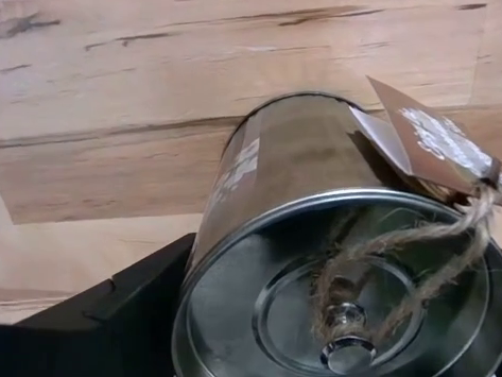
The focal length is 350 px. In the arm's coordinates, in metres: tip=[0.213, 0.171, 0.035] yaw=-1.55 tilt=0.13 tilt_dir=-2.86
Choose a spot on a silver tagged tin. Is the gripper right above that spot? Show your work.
Silver tagged tin: at (346, 260)
Spot straight below the gripper: (331, 246)
Error right in the picture: about -0.003 m
Error up in the picture: about 0.021 m (as if seen from straight overhead; perspective puts the point's pixel below the landing spot)
Picture right, in the arm's axes = (cos(yaw), sin(yaw)) = (cos(-1.55), sin(-1.55)) = (0.021, -1.000)
Picture up, in the arm's axes = (-sin(yaw), cos(yaw)) = (1.000, 0.021)
Move = error right * picture right + error up * picture up = -0.003 * (0.021, -1.000) + 0.021 * (1.000, 0.021) = (0.021, 0.003) m
Goal = tip + move = (0.213, 0.171) + (0.021, 0.003) = (0.234, 0.174) m
Distance to move = sqrt(0.021^2 + 0.003^2) = 0.021 m
Lined up (within 0.02 m)? 0.021 >= 0.02, so no
